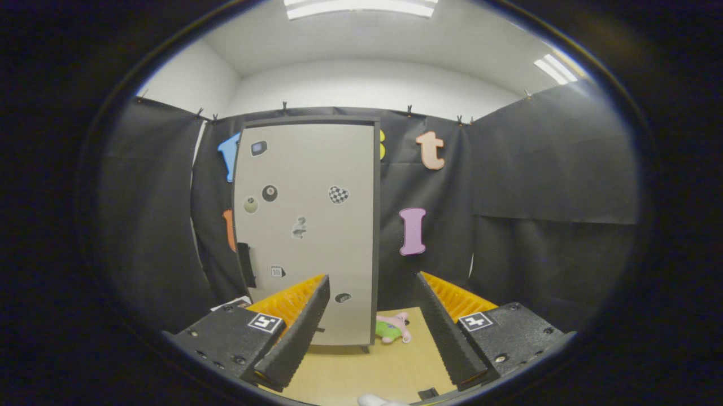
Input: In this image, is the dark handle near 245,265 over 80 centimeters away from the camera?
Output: no
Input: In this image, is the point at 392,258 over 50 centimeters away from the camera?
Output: yes
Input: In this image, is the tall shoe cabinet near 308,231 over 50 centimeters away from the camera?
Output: no
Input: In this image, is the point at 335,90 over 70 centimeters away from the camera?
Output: yes
